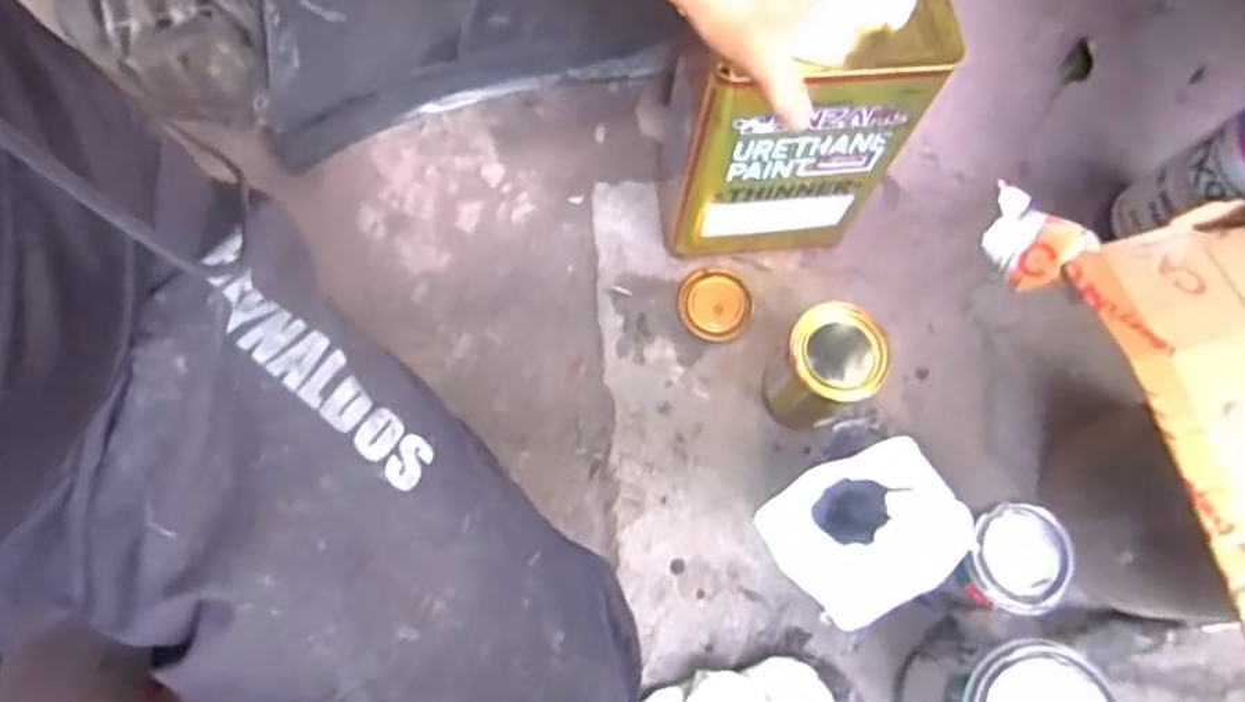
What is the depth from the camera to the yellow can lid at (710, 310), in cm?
73.5
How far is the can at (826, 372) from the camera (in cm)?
65.0
